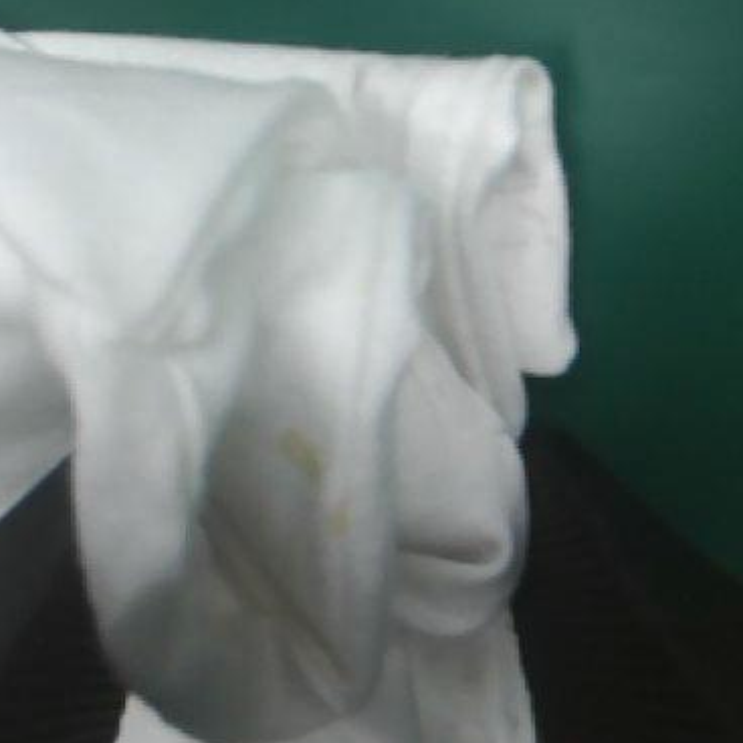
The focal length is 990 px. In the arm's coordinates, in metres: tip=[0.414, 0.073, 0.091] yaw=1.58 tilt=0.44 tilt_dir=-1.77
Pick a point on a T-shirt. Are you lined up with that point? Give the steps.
T-shirt: at (283, 301)
Spot straight below the gripper: (332, 498)
Offset right in the picture ≈ 0.000 m
Offset up in the picture ≈ 0.029 m
Picture right, in the arm's axes = (cos(yaw), sin(yaw)) = (cos(1.58), sin(1.58)) = (-0.009, 1.000)
Picture up, in the arm's axes = (-sin(yaw), cos(yaw)) = (-1.000, -0.009)
Move = offset right × picture right + offset up × picture up = 0.000 × (-0.009, 1.000) + 0.029 × (-1.000, -0.009) = (-0.029, 0.000) m
Target = tip + move = (0.414, 0.073) + (-0.029, 0.000) = (0.385, 0.073) m
Length of the move = √((-0.029)² + 0.000²) = 0.029 m
Lined up (within 0.02 m)? 0.029 ≥ 0.02, so no
